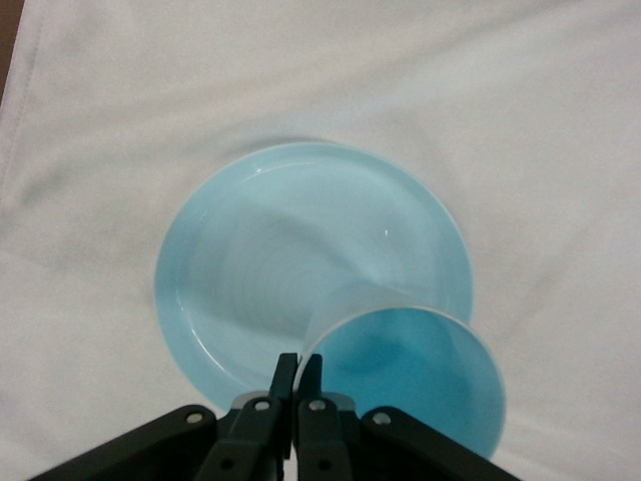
For this image, determine the depth of the spot at (375, 402). (Unit: meters) Answer in a sentence.
The spot at (375, 402) lies at roughly 0.191 metres from the camera.

Range to the plate at (249, 250) in meters? Answer in a sentence.
From the viewpoint of this photo, the plate at (249, 250) is 0.230 metres away.

What depth would a depth sensor at the camera report for the spot at (406, 260) in meters? Answer in a sentence.
The camera sees the spot at (406, 260) at a depth of 0.231 metres.

Which is nearer to the camera, would you say: the spot at (236, 421) or the spot at (472, 163)? Answer in a sentence.
Weighing the spot at (236, 421) against the spot at (472, 163) for camera distance, the nearer is the spot at (236, 421).

Tell me the distance from the camera to the spot at (520, 174). (Unit: meters) Answer in a sentence.
In camera coordinates, the spot at (520, 174) has a depth of 0.220 metres.

Determine whether the spot at (401, 49) is positioned at a distance of less than 0.13 metres from the camera. (yes/no)
no

